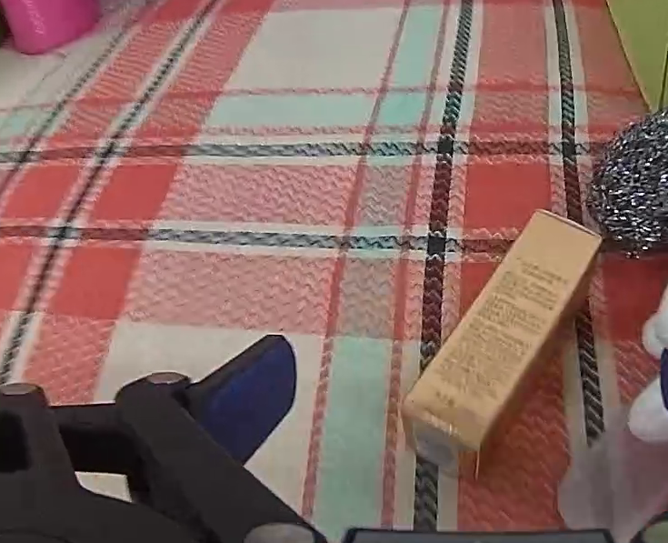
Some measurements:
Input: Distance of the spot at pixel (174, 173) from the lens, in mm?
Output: 288 millimetres.
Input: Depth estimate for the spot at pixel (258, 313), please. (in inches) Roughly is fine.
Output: About 9 inches.
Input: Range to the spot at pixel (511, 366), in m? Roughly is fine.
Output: Around 0.18 metres.
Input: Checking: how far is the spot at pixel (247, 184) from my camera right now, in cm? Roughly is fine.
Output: That's 28 centimetres.
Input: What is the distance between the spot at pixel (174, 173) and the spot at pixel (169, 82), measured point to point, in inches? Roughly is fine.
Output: Roughly 3 inches.
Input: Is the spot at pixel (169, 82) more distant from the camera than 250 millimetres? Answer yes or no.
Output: yes
